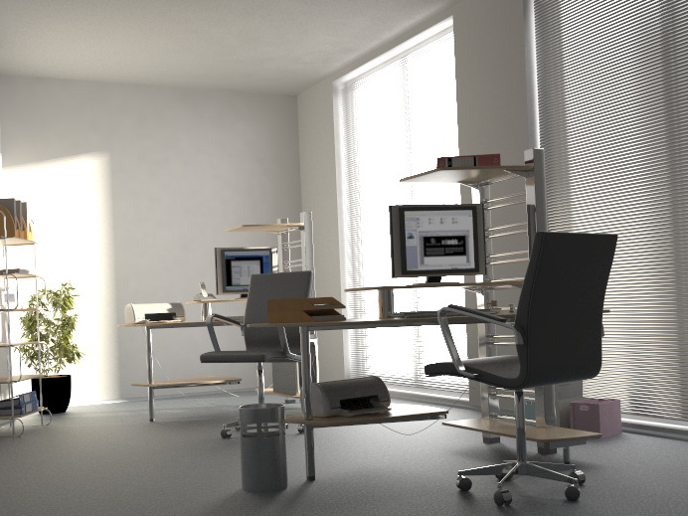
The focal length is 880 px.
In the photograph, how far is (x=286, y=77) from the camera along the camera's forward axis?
8.44 m

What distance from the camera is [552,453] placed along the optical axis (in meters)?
4.50

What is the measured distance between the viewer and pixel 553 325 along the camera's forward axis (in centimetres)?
343

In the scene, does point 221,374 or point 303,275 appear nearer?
point 303,275

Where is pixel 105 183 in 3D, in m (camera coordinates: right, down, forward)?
(-2.22, -0.69, 8.19)

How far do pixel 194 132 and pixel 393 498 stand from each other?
226 inches

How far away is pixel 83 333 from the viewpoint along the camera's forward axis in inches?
315

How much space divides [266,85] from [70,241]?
2.42 m

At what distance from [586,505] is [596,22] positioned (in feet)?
10.6

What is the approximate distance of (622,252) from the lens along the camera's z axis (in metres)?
5.27

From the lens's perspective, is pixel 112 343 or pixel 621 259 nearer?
pixel 621 259

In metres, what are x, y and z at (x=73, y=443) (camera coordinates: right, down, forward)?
(-1.72, 1.18, 5.49)

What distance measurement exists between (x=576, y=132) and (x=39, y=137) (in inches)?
189

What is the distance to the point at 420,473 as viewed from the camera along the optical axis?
4.10 meters

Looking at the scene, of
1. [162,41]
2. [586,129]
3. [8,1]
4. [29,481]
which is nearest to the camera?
[29,481]

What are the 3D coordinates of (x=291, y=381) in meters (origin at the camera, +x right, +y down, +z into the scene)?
(-0.40, 0.95, 6.71)

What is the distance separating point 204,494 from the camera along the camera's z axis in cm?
380

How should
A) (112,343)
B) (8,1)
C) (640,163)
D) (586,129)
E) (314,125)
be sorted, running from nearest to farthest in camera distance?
(640,163) < (586,129) < (8,1) < (112,343) < (314,125)

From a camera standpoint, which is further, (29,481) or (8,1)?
(8,1)

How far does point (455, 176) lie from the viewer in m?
4.69

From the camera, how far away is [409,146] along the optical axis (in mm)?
7419

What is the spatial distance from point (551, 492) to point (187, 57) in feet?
17.4

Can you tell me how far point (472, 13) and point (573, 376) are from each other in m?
3.68
